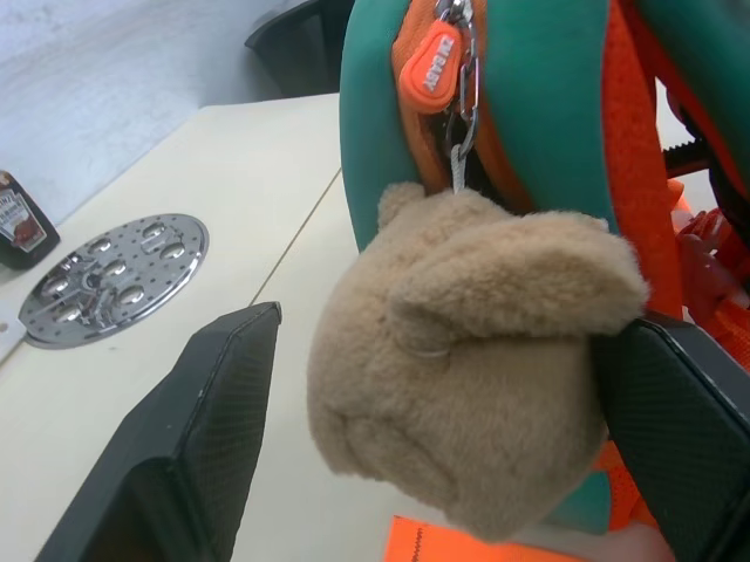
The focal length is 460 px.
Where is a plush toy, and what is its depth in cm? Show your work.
Pixel: (469, 375)
Opposite edges: (322, 315), (597, 395)
Apparent size = sqrt((597 - 322)^2 + (395 - 315)^2) = 286 px
Actual size ≈ 5.3 cm
Depth = focal length * actual size / apparent size = 460 * 5.3 / 286 = 8.5 cm
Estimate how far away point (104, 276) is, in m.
0.51
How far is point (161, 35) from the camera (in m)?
0.77
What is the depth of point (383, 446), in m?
0.09
